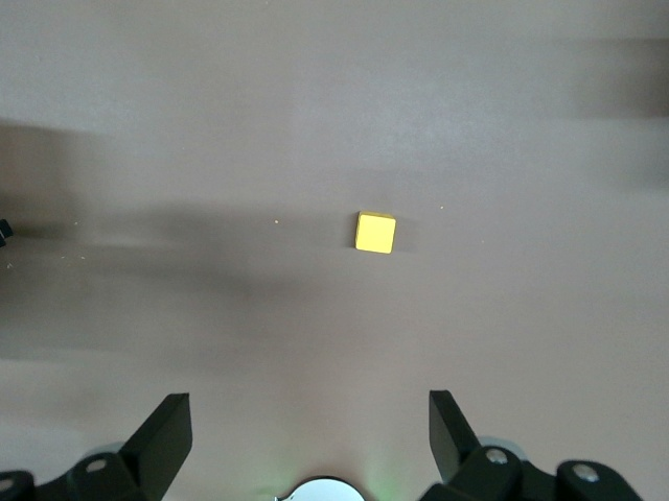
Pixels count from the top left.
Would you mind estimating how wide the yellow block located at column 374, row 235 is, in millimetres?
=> 51 mm
